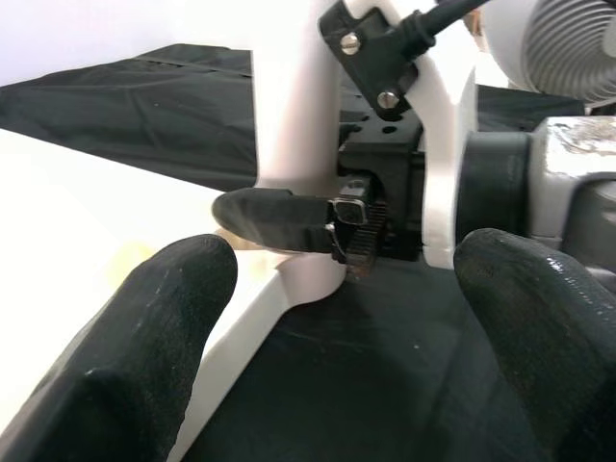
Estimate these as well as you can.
1. Which object, the white fan near <568, 39> or point <304, 313>, has more distance to the camera?
The white fan near <568, 39>
2. Does point <545, 196> sit beyond the 6 centimeters mark from the camera?
Yes
3. the camera and point <201, 291> more than 20 centimeters apart?
No
